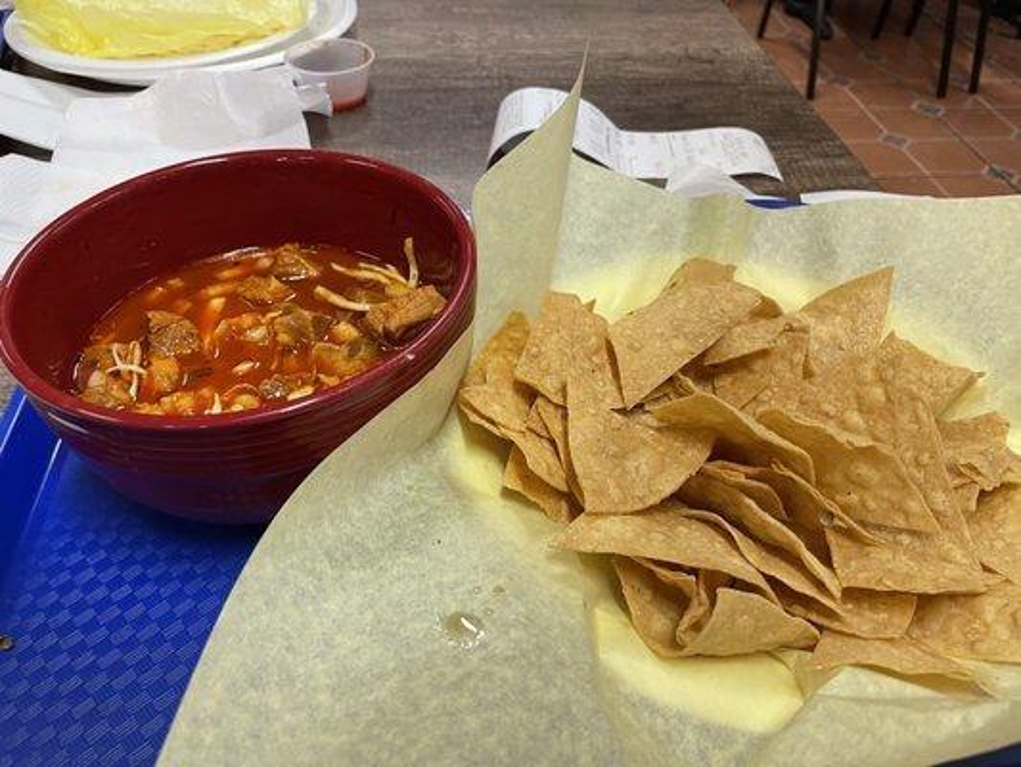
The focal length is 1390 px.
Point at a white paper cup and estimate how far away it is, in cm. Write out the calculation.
Location: (334, 68)
Edges: (288, 52), (366, 81)
Apparent size = √((366 - 288)² + (81 - 52)²) = 83 px
Actual size ≈ 4.9 cm
Depth = focal length × actual size / apparent size = 1390 × 4.9 / 83 = 82.1 cm
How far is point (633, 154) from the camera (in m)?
0.757
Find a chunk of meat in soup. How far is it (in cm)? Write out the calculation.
Location: (403, 313)
Edges: (368, 328), (441, 296)
Apparent size = √((441 - 368)² + (328 - 296)²) = 80 px
Actual size ≈ 3.3 cm
Depth = focal length × actual size / apparent size = 1390 × 3.3 / 80 = 57.3 cm
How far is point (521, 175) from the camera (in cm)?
60.5
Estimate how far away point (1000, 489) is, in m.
0.563
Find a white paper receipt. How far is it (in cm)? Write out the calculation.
Location: (635, 142)
Edges: (497, 116), (776, 169)
Apparent size = √((776 - 497)² + (169 - 116)²) = 284 px
Actual size ≈ 15.5 cm
Depth = focal length × actual size / apparent size = 1390 × 15.5 / 284 = 75.9 cm
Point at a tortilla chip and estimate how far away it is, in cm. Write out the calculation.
Location: (661, 541)
Edges: (569, 524), (765, 580)
Apparent size = √((765 - 569)² + (580 - 524)²) = 204 px
Actual size ≈ 7.7 cm
Depth = focal length × actual size / apparent size = 1390 × 7.7 / 204 = 52.5 cm
